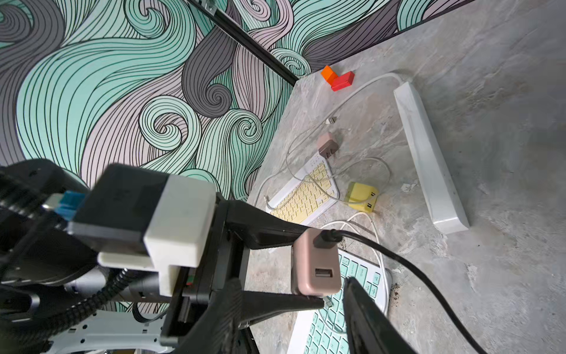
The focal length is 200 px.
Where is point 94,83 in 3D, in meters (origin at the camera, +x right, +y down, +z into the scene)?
(-0.545, -0.241, 0.558)

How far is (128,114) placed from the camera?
0.60 metres

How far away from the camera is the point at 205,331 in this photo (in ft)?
0.22

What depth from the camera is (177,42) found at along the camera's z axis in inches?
25.17

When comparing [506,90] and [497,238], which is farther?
[506,90]

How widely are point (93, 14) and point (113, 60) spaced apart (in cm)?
10.9

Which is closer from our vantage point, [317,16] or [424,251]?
[424,251]

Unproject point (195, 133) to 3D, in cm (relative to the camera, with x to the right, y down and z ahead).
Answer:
(-32.7, -13.8, 69.8)

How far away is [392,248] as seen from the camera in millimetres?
284

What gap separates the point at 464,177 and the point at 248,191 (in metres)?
0.69

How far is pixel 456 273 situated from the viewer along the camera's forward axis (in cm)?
22.4

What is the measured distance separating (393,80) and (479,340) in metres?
0.38

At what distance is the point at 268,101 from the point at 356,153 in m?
0.52

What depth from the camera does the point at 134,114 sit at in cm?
61.0

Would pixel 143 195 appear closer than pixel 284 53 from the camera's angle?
Yes

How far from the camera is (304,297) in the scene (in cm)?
15.6

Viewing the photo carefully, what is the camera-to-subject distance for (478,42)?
0.29m
